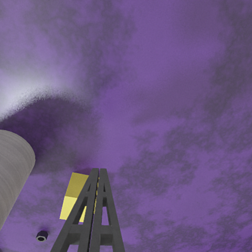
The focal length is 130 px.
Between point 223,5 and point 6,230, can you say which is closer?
point 223,5

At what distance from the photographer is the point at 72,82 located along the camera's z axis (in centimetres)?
11.4

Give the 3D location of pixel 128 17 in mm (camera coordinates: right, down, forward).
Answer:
(1, -83, 104)

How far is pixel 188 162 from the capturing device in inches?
6.56

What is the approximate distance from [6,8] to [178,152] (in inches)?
7.77

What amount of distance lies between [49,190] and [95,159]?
0.238ft

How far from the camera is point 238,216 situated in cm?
21.9

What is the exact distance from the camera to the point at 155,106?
13.4 cm

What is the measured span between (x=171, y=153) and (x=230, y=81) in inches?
3.47

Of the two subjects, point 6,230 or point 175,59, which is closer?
point 175,59

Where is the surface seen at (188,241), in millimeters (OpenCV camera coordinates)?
(98, 185, 230)

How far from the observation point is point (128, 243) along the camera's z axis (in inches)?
8.41

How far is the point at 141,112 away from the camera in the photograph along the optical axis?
13.5 cm

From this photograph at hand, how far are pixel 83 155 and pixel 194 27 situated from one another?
5.98 inches

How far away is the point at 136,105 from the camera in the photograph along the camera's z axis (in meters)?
0.13

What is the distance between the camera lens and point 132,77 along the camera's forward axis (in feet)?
0.40
